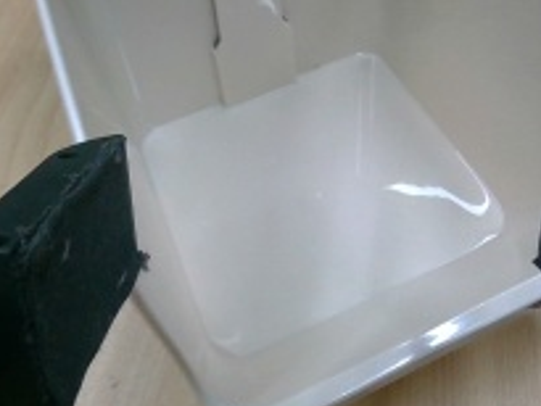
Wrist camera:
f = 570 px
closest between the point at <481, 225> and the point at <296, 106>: The point at <481, 225>
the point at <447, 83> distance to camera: 24.8 centimeters
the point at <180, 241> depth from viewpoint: 24.3 centimeters
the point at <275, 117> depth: 27.4 centimeters
